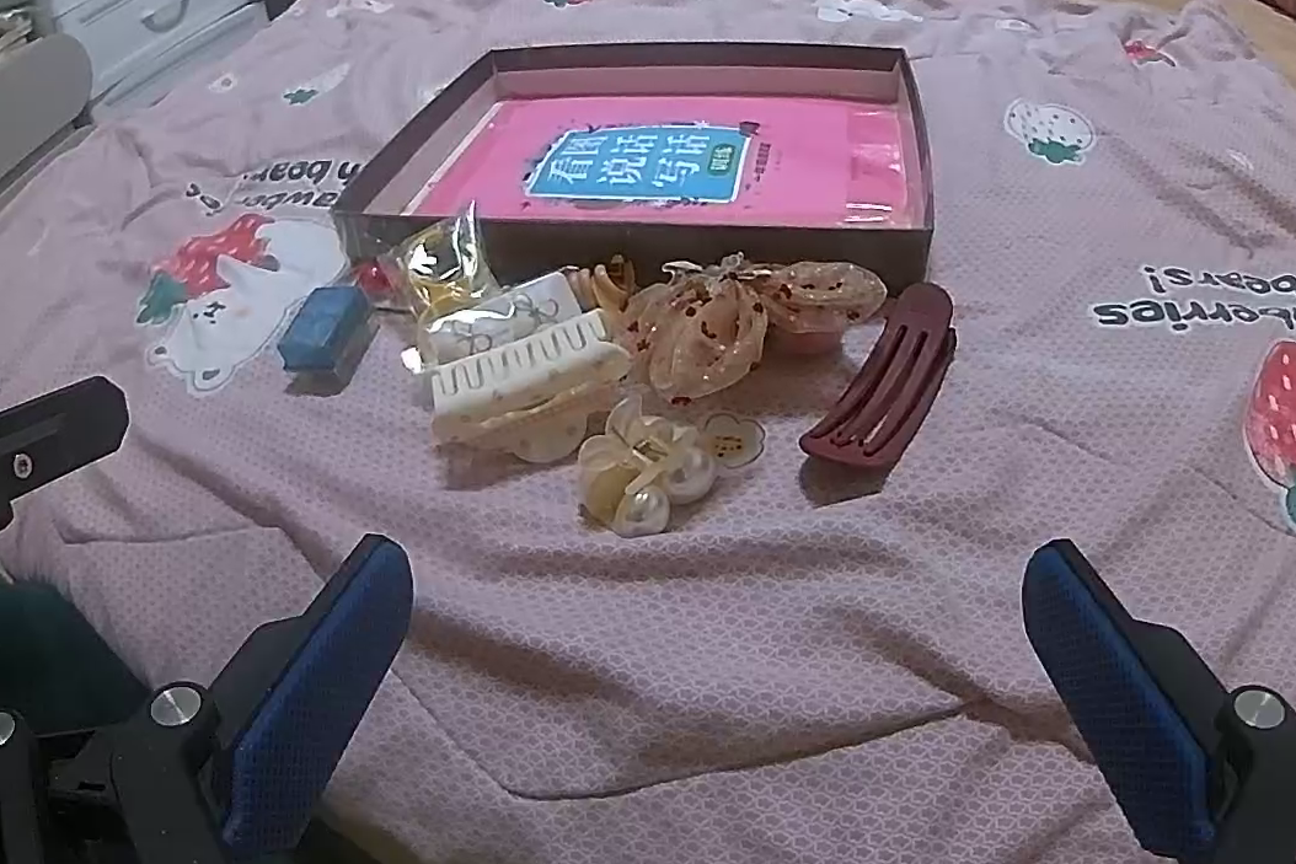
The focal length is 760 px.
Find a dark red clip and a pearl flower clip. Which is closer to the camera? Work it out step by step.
Dark red clip: at (877, 397), depth ≈ 28.0 cm
Pearl flower clip: at (644, 471), depth ≈ 24.3 cm
Compare the depths: 24.3 < 28.0
Closer: pearl flower clip
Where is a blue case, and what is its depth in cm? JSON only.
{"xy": [321, 323], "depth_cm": 30.2}
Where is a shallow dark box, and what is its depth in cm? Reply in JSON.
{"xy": [920, 144], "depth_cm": 38.1}
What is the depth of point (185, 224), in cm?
43.1
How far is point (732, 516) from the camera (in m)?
0.247
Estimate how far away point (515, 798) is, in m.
0.181
